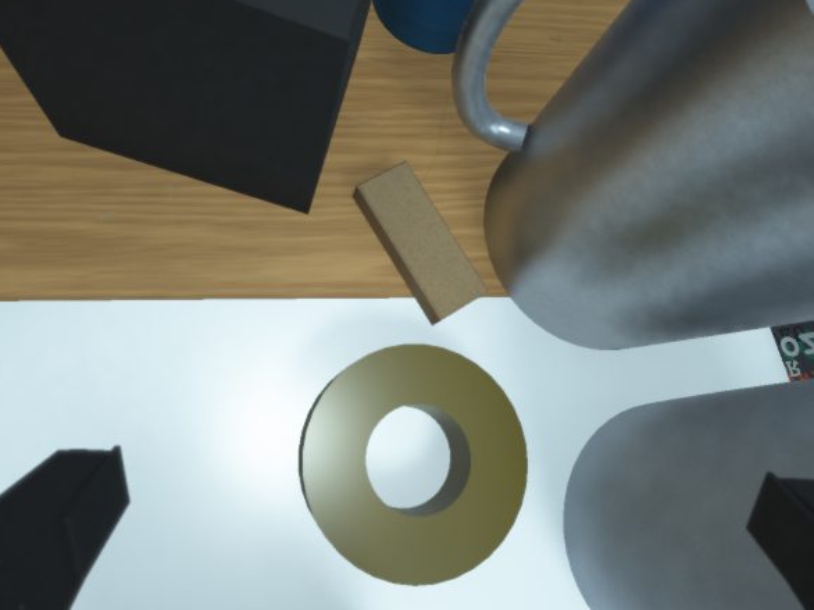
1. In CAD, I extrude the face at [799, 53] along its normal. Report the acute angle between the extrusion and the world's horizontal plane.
1 deg.
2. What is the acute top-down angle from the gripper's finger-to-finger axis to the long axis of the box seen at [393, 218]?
56 deg.
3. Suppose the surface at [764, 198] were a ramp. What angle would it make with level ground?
88 deg.
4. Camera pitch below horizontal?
71 deg.
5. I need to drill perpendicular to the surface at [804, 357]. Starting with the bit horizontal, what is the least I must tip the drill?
0 deg.
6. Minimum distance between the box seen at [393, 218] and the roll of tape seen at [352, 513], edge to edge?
1cm.
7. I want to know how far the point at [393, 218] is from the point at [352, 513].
9cm.
